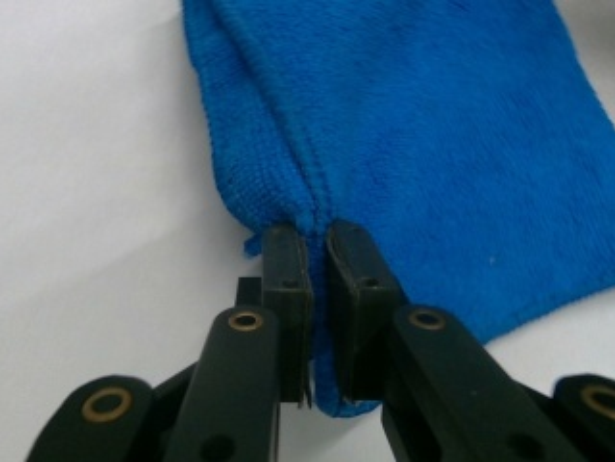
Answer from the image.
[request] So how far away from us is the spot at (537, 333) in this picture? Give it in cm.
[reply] 14.2
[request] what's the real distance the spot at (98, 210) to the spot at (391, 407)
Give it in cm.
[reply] 10.1
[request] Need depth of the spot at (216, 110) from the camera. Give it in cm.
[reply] 11.8
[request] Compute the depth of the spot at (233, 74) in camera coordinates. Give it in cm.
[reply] 12.1
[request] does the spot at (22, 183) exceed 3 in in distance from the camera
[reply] Yes
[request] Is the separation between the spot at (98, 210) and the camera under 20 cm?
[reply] Yes
